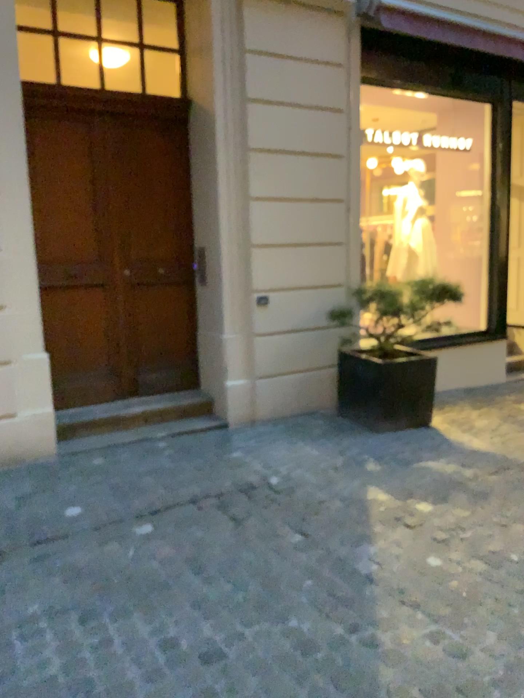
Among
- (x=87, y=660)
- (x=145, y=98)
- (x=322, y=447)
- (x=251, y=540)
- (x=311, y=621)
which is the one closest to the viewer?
(x=87, y=660)

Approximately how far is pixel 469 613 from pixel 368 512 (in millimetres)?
1015

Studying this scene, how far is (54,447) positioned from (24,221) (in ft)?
5.35

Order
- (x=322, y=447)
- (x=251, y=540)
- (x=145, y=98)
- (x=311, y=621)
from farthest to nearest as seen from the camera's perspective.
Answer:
(x=145, y=98) → (x=322, y=447) → (x=251, y=540) → (x=311, y=621)

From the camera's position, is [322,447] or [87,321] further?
[87,321]

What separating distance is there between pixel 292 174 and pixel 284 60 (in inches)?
36.5

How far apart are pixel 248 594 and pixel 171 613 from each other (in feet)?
1.03

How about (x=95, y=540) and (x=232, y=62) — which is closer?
(x=95, y=540)

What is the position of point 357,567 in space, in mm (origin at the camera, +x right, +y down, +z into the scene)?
(425, 993, 2570)

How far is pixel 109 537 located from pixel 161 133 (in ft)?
11.2

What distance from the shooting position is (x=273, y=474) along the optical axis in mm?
3846

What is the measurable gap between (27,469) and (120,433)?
84 cm

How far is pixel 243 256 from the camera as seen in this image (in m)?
4.87

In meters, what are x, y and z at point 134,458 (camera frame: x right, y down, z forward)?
(-0.90, 0.83, 4.16)

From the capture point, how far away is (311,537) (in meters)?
2.89

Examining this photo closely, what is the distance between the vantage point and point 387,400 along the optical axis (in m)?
4.83

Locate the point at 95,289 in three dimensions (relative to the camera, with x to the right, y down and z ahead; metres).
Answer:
(-1.37, -0.43, 4.83)

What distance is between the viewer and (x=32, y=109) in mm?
4410

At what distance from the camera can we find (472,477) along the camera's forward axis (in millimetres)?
3697

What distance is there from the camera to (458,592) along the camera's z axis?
2346mm

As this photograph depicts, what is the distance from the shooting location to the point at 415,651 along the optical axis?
77.6 inches

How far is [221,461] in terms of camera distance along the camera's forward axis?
13.5 feet

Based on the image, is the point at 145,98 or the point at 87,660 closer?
the point at 87,660
